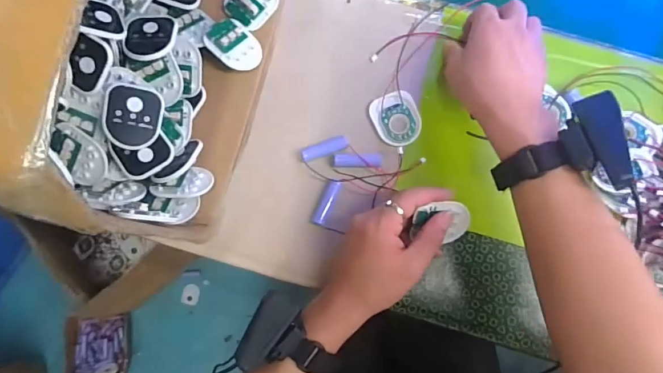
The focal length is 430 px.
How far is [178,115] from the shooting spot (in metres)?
0.43

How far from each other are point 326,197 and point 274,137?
89 millimetres

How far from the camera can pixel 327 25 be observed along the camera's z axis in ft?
1.59

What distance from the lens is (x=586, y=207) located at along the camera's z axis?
0.32m

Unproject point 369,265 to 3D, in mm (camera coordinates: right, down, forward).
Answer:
(33, 71, 379)

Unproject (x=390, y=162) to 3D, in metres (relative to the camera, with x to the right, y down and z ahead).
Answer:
(0.064, -0.026, 0.474)

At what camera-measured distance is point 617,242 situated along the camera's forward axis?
307 mm

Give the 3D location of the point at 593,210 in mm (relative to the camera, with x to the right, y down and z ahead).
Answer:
(192, 18, 317)

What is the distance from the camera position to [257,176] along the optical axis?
45.9 centimetres

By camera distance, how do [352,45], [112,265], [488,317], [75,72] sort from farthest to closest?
1. [112,265]
2. [352,45]
3. [488,317]
4. [75,72]

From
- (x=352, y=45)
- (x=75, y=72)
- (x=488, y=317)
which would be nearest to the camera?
(x=75, y=72)

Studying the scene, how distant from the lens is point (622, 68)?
47.9cm

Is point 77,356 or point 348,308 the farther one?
point 77,356

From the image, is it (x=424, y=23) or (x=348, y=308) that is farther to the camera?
(x=424, y=23)

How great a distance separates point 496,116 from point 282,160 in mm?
219

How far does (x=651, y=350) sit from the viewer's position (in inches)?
11.00

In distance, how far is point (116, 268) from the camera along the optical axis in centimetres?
106.2

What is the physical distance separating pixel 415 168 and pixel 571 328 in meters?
0.21

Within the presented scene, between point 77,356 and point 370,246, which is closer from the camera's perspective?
point 370,246

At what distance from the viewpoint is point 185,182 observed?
0.42 m

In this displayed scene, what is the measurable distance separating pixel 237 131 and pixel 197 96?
0.05 m

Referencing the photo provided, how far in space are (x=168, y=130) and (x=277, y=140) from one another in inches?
4.38

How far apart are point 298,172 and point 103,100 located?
0.20m
